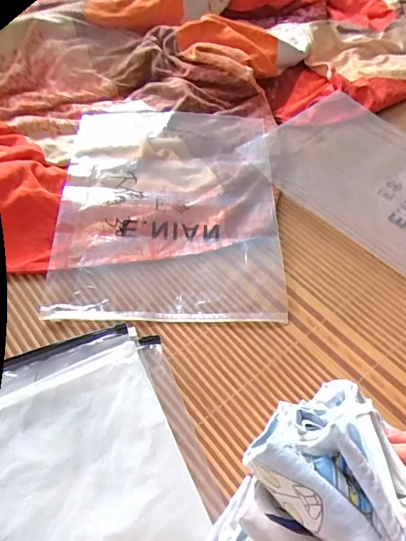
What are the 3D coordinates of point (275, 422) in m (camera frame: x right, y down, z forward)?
(0.059, 0.124, 0.355)

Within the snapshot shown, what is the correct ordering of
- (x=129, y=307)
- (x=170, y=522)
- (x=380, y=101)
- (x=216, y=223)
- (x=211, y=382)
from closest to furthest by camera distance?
(x=170, y=522) → (x=211, y=382) → (x=129, y=307) → (x=216, y=223) → (x=380, y=101)

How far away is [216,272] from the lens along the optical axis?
56.2cm

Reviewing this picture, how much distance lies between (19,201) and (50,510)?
37.6cm

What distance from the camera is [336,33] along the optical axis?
37.80 inches

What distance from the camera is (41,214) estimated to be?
59.1 centimetres

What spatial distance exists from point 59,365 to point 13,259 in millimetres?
180

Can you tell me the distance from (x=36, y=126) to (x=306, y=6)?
2.472ft

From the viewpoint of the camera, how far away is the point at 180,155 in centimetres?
68.1

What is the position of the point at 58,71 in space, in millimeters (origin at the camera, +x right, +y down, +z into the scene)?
(-264, -364, 793)

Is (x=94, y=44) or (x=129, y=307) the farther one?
(x=94, y=44)

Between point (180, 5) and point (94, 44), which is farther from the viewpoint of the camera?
point (180, 5)

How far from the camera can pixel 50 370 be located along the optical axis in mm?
450

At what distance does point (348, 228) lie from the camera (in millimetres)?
626

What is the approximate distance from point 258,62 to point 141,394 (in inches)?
25.40

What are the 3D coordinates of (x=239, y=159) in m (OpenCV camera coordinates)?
(0.057, -0.172, 0.671)

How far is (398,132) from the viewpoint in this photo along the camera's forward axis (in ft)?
2.60

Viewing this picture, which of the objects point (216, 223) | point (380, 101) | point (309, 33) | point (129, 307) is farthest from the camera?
point (309, 33)

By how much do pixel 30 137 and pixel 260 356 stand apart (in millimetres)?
518

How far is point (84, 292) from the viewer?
530mm

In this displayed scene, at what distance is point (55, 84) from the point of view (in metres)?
0.79

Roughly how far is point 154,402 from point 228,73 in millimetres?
601
